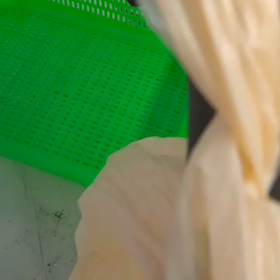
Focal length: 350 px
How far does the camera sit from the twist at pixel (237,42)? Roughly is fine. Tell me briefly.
The distance between the lens and the twist at pixel (237,42) is 4 cm.
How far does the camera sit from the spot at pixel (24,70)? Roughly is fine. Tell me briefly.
The distance between the lens and the spot at pixel (24,70) is 46 cm.
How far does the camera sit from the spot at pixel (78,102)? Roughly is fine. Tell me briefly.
The distance between the lens and the spot at pixel (78,102) is 44 cm.
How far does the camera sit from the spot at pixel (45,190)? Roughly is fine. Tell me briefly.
The distance between the lens and the spot at pixel (45,190) is 39 cm.
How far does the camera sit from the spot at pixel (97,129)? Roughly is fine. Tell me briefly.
The distance between the lens and the spot at pixel (97,129) is 42 cm.
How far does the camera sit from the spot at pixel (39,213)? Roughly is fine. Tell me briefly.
The distance between the lens and the spot at pixel (39,213) is 38 cm.
